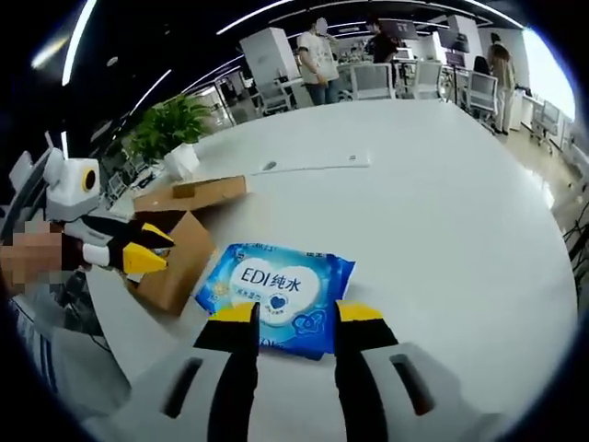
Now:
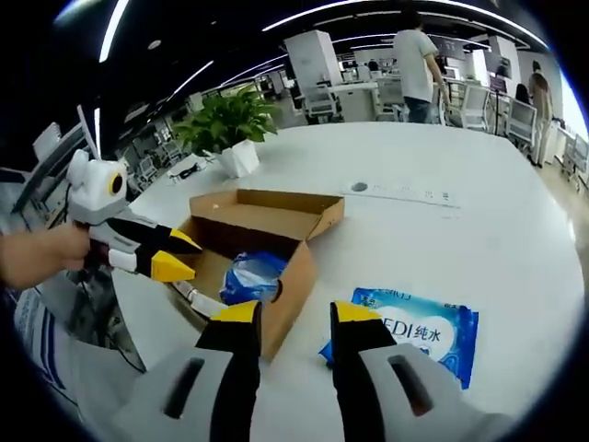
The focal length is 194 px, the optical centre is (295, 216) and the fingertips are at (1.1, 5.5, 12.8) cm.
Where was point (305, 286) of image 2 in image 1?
[198, 252]
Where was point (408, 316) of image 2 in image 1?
[268, 266]
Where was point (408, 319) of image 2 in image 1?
[267, 268]
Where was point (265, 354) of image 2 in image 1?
[166, 308]
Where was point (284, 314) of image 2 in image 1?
[176, 276]
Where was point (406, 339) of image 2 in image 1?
[262, 287]
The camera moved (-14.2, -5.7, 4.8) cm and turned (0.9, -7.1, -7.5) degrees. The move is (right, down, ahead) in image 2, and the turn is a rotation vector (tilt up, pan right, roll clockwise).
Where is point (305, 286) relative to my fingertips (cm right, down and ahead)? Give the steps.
Match in image 1: (198, 252)
Lens distortion: too large to triangulate
Depth by eye: about 26.1 cm
Right of the camera: about 1.3 cm
Down from the camera: about 9.9 cm
From the fingertips = (right, down, depth) - fingertips = (1.3, 9.9, 26.1) - (1.1, 5.5, 12.8) = (0.2, 4.4, 13.3) cm
Between the fingers? no
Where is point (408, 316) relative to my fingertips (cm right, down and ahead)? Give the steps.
Match in image 1: (268, 266)
Lens distortion: too large to triangulate
Depth by eye: about 17.5 cm
Right of the camera: about 13.0 cm
Down from the camera: about 11.5 cm
From the fingertips = (right, down, depth) - fingertips = (13.0, 11.5, 17.5) - (1.1, 5.5, 12.8) = (11.9, 6.0, 4.7) cm
Between the fingers? no
